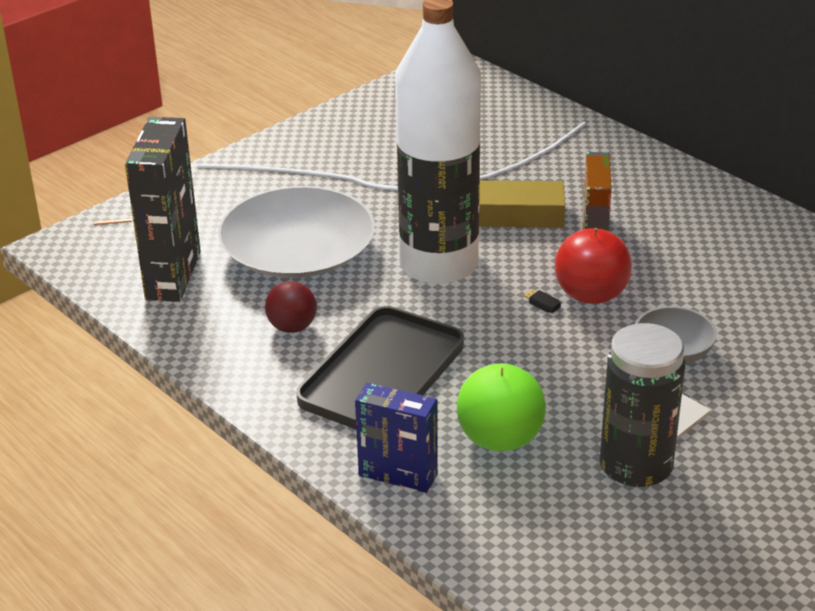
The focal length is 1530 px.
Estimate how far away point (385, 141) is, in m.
1.913
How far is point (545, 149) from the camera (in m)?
1.882
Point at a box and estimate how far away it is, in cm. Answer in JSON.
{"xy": [397, 437], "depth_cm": 137.2}
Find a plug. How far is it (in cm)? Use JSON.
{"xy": [543, 301], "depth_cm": 162.0}
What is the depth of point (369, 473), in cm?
141.3
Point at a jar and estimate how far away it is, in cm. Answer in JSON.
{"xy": [641, 404], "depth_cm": 133.7}
